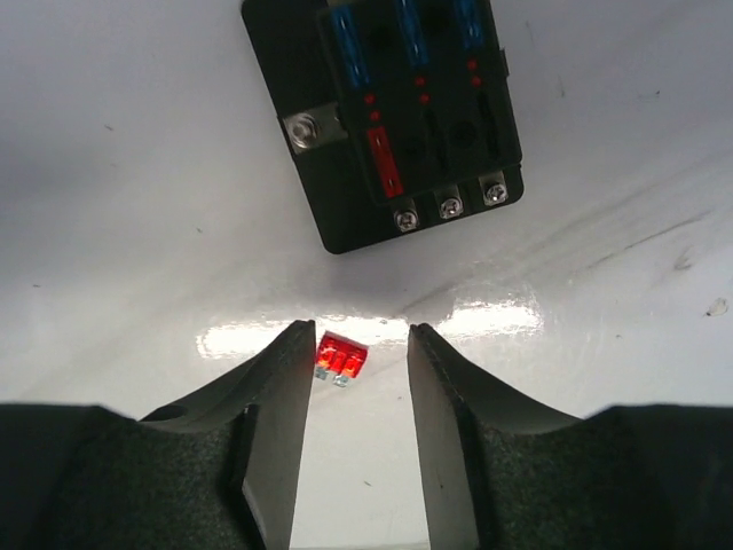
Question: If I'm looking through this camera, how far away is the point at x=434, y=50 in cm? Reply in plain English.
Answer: The range from the camera to the point at x=434, y=50 is 11.8 cm.

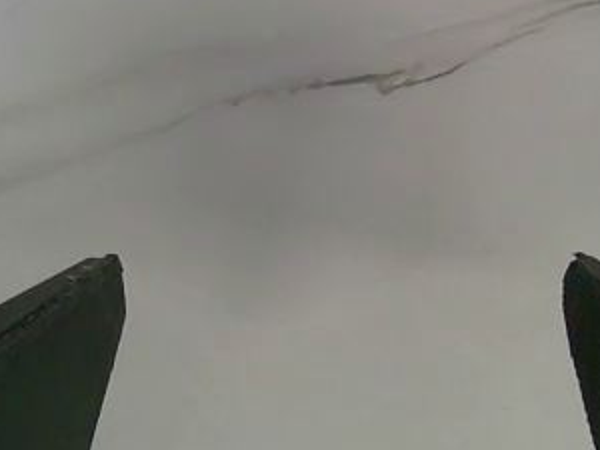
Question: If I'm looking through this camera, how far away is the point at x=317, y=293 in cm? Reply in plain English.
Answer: The range from the camera to the point at x=317, y=293 is 25.0 cm.

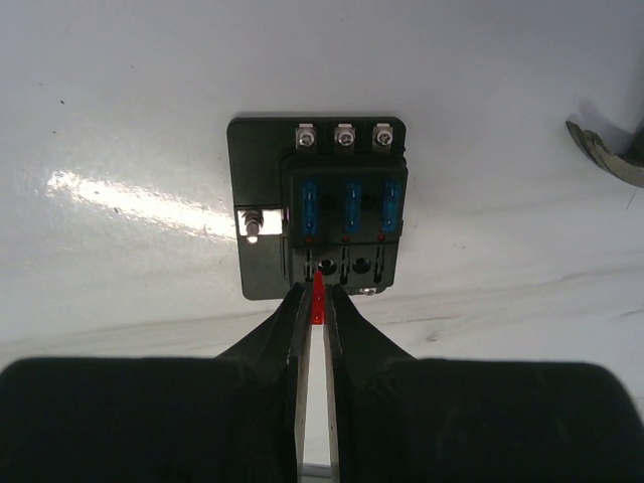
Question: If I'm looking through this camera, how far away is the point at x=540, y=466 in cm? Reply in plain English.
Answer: The range from the camera to the point at x=540, y=466 is 2.9 cm.

